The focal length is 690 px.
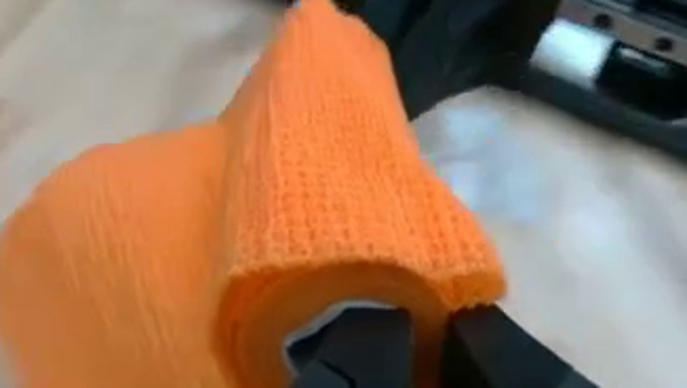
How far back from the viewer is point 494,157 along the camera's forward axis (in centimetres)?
52.2

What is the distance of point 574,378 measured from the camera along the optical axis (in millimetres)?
72

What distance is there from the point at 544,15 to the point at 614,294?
0.285 meters

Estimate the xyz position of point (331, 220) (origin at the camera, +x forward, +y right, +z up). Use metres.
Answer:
(0.092, -0.002, -0.004)

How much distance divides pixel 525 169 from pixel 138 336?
0.444m

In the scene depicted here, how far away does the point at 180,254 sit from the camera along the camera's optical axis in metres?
0.123

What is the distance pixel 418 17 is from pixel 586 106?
51.0cm

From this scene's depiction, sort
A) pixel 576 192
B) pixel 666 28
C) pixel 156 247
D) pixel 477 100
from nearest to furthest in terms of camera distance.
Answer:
pixel 156 247
pixel 666 28
pixel 576 192
pixel 477 100

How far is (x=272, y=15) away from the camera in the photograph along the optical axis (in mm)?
556

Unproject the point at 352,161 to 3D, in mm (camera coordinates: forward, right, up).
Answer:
(104, 1, 5)

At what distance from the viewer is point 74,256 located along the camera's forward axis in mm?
134

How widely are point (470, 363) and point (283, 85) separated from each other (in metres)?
0.067

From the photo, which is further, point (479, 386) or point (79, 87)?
point (79, 87)

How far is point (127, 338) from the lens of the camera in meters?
0.123

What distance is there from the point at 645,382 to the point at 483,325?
0.341 metres

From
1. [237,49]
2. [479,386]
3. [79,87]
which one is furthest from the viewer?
[237,49]

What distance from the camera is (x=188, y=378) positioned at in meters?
0.112

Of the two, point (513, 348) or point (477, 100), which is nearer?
point (513, 348)

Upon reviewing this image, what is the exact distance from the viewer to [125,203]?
0.137 metres

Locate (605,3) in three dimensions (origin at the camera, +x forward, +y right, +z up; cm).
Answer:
(21.1, 8.2, 6.0)

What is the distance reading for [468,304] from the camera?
0.300 feet

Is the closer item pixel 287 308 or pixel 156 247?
pixel 287 308
